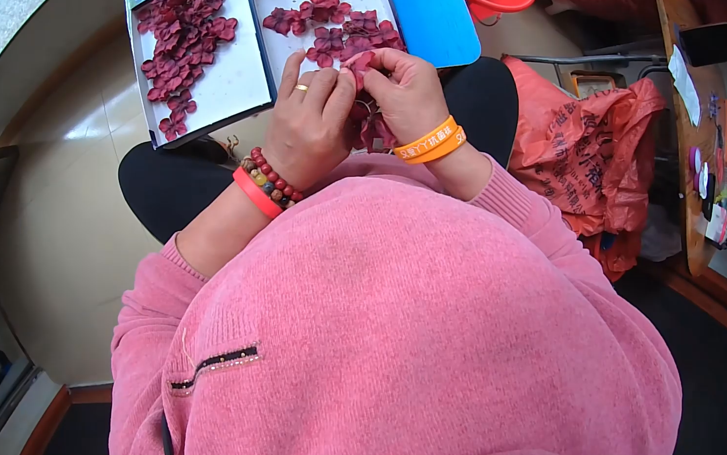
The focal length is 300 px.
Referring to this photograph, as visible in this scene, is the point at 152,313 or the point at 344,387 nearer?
the point at 344,387

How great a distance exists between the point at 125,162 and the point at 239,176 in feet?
1.136

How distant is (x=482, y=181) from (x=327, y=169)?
0.140 m

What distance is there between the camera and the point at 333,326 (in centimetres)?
14.0

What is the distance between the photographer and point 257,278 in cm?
15.1

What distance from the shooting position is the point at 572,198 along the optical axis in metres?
0.642

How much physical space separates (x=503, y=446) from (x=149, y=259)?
0.311 m

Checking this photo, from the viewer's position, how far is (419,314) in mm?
139

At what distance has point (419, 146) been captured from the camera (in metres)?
0.236

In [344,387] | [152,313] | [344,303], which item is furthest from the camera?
[152,313]

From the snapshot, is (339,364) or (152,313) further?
(152,313)

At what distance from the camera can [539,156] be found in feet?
1.952

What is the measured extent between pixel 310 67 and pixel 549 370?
472 millimetres

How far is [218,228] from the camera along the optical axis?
0.259 m

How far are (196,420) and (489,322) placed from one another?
5.92 inches

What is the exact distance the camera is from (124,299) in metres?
0.225

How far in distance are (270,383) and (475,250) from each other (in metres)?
0.123

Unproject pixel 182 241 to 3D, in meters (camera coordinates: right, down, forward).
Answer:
(-0.177, 0.011, 0.255)

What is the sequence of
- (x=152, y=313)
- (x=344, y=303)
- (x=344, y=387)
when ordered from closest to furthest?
(x=344, y=387) → (x=344, y=303) → (x=152, y=313)

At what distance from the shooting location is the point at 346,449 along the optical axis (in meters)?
0.101

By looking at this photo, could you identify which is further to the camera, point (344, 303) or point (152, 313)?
point (152, 313)

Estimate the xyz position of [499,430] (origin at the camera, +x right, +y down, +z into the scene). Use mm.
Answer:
(65, 91, 104)

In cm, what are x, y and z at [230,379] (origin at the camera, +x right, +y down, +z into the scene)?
(-6.1, 6.9, 11.5)
